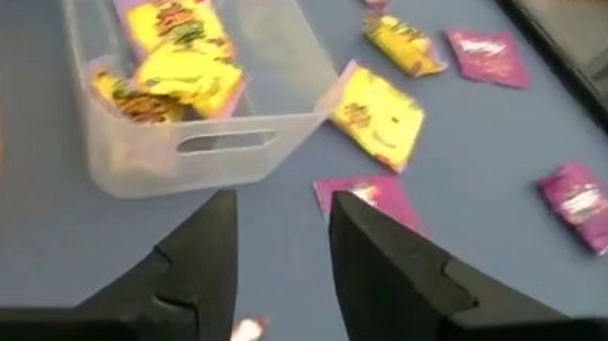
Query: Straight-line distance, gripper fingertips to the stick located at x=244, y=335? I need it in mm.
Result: roughly 162 mm
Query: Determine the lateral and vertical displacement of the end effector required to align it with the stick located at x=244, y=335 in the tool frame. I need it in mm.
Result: left by 10 mm, then down by 130 mm
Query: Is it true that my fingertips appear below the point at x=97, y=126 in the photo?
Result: yes
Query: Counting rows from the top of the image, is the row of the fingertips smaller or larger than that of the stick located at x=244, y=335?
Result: smaller
